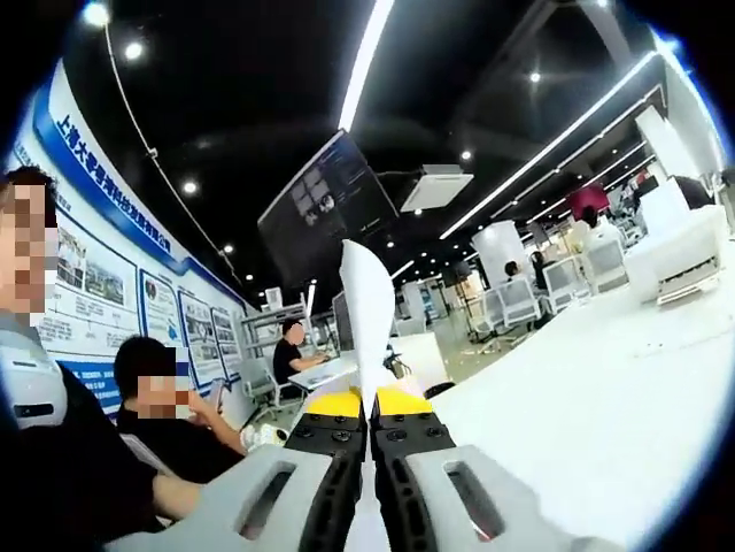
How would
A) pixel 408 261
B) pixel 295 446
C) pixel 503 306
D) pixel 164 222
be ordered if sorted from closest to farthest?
pixel 295 446 → pixel 164 222 → pixel 503 306 → pixel 408 261

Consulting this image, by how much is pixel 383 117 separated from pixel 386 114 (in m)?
0.055

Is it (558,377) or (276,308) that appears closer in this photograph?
(558,377)

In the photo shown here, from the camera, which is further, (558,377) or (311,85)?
(311,85)

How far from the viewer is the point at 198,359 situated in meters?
2.065

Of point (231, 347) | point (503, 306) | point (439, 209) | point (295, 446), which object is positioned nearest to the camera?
point (295, 446)

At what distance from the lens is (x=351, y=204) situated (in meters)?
0.734

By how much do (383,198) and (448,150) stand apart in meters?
2.750

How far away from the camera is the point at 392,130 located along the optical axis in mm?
2305

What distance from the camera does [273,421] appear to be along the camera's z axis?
2744mm

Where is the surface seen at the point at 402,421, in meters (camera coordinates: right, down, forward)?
(0.013, 0.053, 0.079)

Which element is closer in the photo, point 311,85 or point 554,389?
point 554,389

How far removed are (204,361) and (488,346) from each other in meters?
3.966

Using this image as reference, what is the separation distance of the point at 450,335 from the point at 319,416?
16.286ft

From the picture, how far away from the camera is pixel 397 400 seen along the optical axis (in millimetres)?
94

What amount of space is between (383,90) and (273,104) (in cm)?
101.2

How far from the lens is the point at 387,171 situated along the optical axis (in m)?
2.957

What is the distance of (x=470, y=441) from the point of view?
0.290 meters

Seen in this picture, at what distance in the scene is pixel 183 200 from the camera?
2.153 m

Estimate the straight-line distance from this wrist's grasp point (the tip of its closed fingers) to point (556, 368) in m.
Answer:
0.480

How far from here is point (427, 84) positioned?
1.749 metres

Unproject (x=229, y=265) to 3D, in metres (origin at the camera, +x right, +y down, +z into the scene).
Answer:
(-2.592, -0.268, 3.974)

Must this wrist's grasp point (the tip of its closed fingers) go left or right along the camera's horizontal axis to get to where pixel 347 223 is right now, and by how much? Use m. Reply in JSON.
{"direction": "left", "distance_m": 0.079}

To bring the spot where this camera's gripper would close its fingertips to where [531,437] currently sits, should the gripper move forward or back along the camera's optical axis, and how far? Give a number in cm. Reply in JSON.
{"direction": "forward", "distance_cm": 9.4}

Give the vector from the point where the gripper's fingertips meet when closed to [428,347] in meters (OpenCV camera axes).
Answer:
(0.500, 0.523, 1.821)

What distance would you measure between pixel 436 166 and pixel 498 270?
131.67 inches

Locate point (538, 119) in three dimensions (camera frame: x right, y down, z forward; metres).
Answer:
(2.366, -2.238, 2.179)
